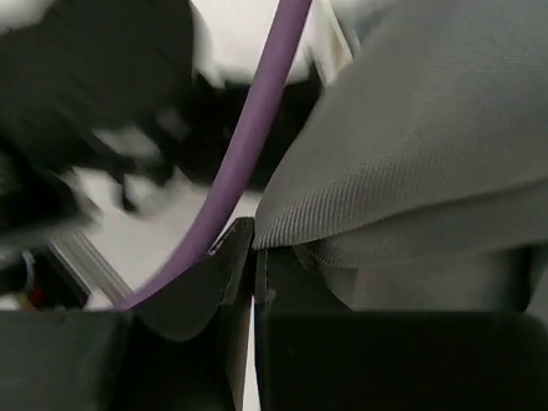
Query: Tell me how far into the scene the surface at <233, 42> sits, measured from the camera. Roughly is fine.
Result: 35 cm
Query: How much extra depth does the surface at <170, 182> have over the surface at <221, 407>? Roughly is fine.
Result: 16 cm
Query: The surface at <114, 53> is it farther from camera than the surface at <318, 78>? (yes/no)
Result: no
Query: Could you tell me how far apart the surface at <114, 53> and the surface at <318, 78> really are? Roughly is fine.
Result: 9 cm
Query: For this image, determine the depth of the surface at <232, 104>. Roughly is fine.
Result: 24 cm
Query: How far from the camera would you say the surface at <274, 268> is? Roughly is fine.
Result: 10 cm
